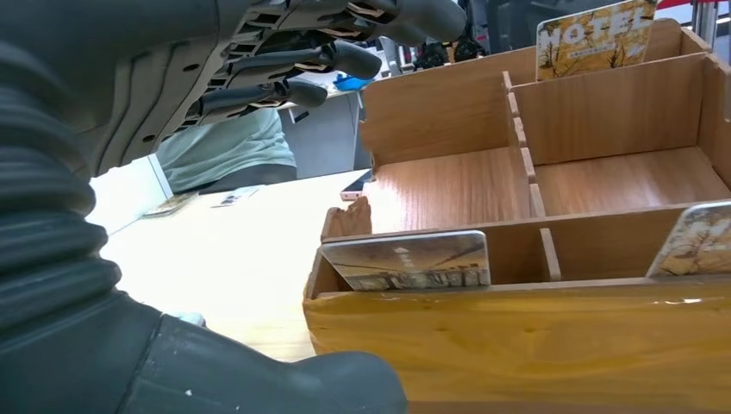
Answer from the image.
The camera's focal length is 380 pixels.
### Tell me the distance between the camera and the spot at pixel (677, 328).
4.7 inches

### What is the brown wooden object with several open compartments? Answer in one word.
Organizer

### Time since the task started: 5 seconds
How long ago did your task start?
5 seconds ago

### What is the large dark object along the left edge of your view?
A black robotic hand

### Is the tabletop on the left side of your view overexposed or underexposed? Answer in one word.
Overexposed

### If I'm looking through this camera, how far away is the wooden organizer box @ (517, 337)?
5.2 inches

